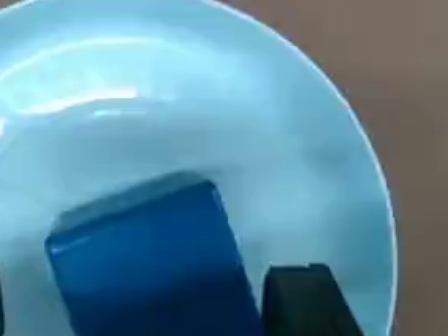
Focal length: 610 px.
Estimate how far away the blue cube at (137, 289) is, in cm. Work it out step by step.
True size ≈ 5.1 cm
Edges: (69, 314), (239, 254)
Size in pixels = √((239 − 69)² + (314 − 254)²) = 180 px
Depth = focal length × true size / size in pixels = 610 × 5.1 / 180 = 17.3 cm
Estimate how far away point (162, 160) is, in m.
0.214
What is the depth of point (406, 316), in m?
0.227
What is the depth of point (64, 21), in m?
0.207
